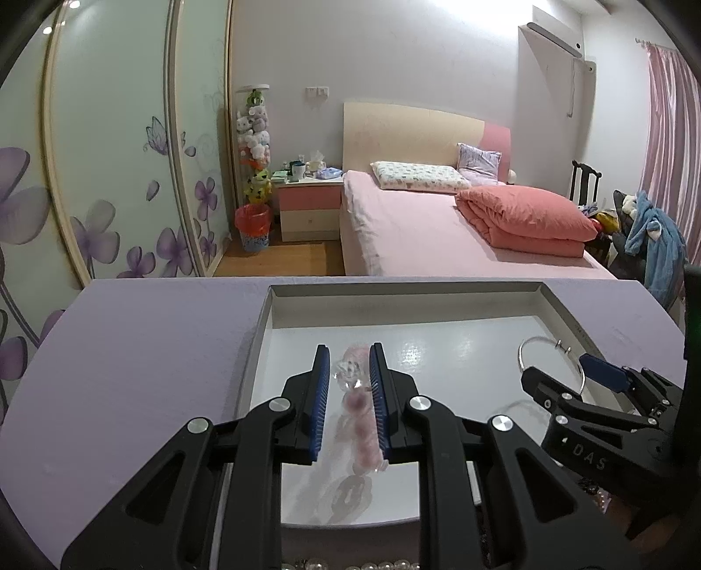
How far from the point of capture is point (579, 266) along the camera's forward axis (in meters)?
1.023

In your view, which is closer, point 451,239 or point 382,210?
point 451,239

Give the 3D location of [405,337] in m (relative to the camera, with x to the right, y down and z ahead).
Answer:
(0.054, 0.050, 0.250)

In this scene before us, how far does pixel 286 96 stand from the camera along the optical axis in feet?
5.282

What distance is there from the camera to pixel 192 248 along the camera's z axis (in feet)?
4.388

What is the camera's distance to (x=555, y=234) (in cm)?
99.2

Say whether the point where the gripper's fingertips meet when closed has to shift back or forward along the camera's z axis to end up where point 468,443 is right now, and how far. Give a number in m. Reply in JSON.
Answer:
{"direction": "back", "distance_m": 0.066}

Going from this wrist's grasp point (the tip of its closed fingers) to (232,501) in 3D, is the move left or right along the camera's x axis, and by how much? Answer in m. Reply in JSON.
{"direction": "left", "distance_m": 0.025}

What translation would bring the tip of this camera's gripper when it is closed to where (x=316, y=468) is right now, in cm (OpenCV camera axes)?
(-2.1, 8.5, 1.6)

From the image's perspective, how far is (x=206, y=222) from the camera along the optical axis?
1494 mm

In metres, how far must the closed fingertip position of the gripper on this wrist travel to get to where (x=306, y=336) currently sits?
0.124

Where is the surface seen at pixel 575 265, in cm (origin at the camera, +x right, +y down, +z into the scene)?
(116.3, -9.7, 102.8)

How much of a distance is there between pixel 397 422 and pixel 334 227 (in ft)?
6.196

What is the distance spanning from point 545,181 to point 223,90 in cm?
301.0

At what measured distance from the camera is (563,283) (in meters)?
0.343

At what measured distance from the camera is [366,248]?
107.4cm

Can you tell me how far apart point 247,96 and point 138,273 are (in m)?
1.461

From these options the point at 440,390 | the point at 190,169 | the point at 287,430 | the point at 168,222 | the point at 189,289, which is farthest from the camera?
the point at 190,169

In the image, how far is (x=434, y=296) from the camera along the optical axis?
272mm

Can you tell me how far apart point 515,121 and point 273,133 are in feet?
6.887

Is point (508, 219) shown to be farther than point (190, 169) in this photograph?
No

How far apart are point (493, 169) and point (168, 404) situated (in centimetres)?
238.8

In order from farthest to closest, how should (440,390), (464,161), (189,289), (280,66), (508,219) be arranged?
(464,161) → (280,66) → (508,219) → (189,289) → (440,390)

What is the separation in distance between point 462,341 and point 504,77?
2564mm

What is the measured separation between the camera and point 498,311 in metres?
0.277

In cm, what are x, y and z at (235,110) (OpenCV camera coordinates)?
(-84.1, -128.4, 155.6)

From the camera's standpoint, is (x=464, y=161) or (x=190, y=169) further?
(x=464, y=161)
